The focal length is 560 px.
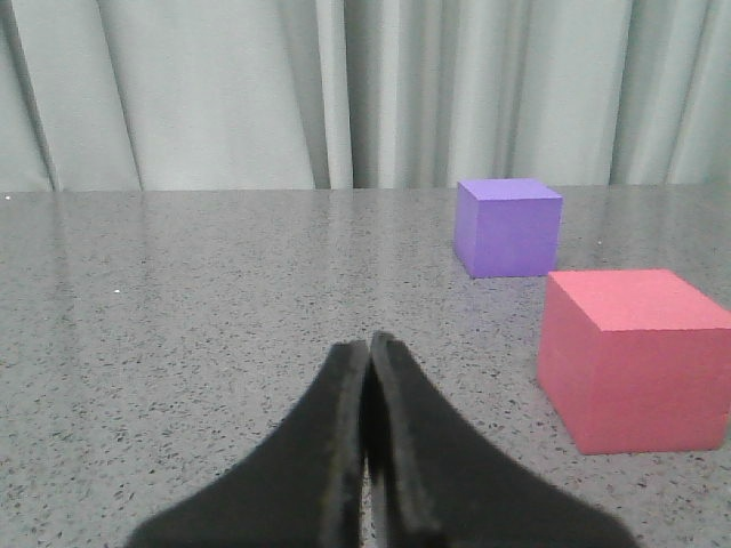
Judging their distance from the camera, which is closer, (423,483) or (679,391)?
(423,483)

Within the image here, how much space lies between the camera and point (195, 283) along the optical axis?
40.2cm

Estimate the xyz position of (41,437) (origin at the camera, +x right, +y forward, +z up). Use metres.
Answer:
(-0.143, 0.248, -0.083)

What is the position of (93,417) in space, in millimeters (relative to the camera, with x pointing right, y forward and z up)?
(-126, 260, -78)

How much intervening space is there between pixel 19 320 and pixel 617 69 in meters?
0.62

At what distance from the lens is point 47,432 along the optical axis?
0.25 meters

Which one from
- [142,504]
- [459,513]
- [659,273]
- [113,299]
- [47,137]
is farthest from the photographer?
[47,137]

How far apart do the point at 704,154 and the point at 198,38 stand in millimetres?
599

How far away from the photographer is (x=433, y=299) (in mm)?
377

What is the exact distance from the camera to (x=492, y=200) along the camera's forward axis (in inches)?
15.33

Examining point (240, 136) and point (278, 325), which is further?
point (240, 136)

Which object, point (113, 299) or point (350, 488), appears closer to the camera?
point (350, 488)

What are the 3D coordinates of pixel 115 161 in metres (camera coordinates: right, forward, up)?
(-0.282, 0.634, 0.098)

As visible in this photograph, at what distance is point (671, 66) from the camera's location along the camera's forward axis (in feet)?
2.07

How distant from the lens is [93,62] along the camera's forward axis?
1.945 ft

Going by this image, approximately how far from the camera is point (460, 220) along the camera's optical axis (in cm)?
44.3

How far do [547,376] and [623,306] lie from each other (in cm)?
5.7

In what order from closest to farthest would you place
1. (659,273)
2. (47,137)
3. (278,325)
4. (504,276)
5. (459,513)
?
(459,513) → (659,273) → (278,325) → (504,276) → (47,137)

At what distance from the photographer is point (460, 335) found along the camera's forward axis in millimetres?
332

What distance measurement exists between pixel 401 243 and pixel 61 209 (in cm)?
35.5

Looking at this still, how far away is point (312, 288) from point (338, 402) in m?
0.31

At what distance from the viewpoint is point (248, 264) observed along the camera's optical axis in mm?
437

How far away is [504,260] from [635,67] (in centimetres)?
39.1
